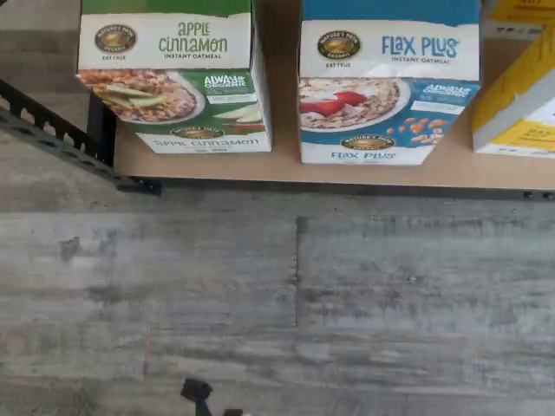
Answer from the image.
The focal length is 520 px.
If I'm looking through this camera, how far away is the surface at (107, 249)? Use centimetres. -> about 64.4 centimetres
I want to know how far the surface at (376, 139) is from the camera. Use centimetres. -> about 46.5 centimetres
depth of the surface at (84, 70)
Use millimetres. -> about 370 millimetres
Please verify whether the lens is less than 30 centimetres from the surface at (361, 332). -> no
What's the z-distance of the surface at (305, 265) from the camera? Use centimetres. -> about 62.5 centimetres
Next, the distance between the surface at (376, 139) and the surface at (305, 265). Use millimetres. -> about 212 millimetres
